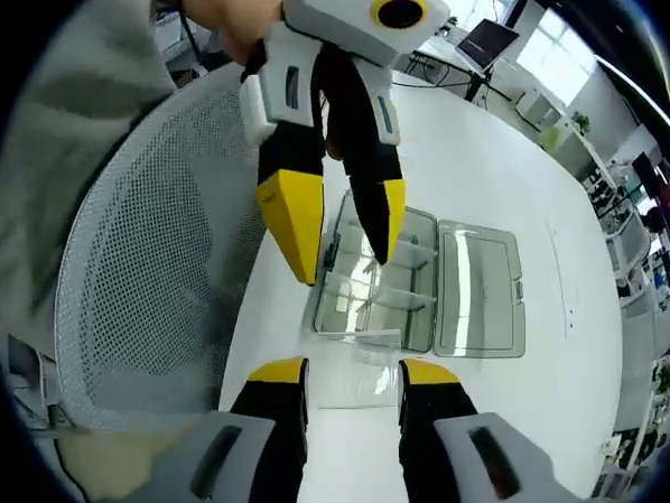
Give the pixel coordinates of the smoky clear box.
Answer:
(374, 287)

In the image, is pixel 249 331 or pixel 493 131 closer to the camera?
pixel 249 331

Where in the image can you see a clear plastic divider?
(355, 388)

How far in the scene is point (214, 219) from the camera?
24.3cm

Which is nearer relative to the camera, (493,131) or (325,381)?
(325,381)

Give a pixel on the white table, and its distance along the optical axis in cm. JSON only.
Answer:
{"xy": [473, 161], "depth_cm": 42.5}

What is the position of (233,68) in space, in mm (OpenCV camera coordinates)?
(-124, -219, 200)

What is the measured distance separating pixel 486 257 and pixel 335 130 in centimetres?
23.8

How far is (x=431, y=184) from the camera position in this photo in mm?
364

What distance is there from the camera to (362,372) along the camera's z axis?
22.8 centimetres

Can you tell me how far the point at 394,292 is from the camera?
0.221 m

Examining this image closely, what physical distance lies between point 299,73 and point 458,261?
0.845 ft

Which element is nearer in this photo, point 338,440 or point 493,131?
point 338,440

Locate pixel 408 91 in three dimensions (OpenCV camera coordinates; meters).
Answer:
(0.197, -0.446, 0.522)

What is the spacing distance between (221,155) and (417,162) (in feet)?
1.039

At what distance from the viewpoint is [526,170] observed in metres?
0.484

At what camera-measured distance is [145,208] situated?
0.522ft

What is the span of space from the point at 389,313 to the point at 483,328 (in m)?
0.112

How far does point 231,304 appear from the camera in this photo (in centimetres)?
24.9

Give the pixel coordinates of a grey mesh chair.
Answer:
[137, 307]

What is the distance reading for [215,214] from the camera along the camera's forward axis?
0.244m
